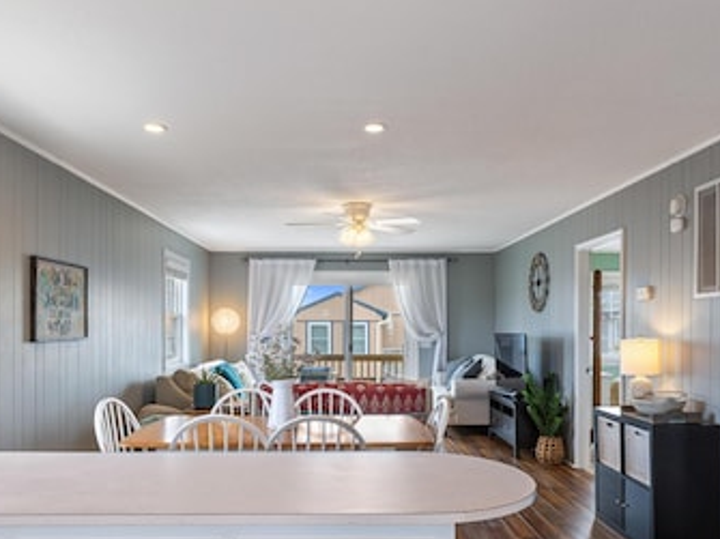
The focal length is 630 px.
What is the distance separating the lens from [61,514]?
1353 millimetres

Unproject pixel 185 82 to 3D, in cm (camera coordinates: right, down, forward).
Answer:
(-76, -80, 283)

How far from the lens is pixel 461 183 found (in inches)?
188

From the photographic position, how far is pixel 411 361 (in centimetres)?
887

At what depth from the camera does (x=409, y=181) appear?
4693mm

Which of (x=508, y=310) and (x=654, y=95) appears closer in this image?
(x=654, y=95)

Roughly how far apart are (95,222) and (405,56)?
3072 millimetres

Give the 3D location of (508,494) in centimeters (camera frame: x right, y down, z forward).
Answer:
(36, 56, 151)

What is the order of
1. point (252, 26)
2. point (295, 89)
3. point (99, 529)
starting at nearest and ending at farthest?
point (99, 529) → point (252, 26) → point (295, 89)

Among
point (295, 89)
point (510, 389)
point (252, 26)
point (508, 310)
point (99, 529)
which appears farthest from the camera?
point (508, 310)

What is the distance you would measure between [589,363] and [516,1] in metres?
4.35

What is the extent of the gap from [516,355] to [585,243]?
2.08m

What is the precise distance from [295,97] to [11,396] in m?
2.23

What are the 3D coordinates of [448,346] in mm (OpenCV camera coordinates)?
(1231, 1115, 8833)

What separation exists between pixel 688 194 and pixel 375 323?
5.55m

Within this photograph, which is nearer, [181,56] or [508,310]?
[181,56]

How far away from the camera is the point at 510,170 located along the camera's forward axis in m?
4.41

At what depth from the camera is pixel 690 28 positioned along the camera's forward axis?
2.36 m

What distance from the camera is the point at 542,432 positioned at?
19.9 feet

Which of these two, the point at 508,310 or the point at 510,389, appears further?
the point at 508,310

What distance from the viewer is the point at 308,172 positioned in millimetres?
4466

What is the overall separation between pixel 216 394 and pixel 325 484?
4.66 m

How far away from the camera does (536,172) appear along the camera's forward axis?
14.7 feet
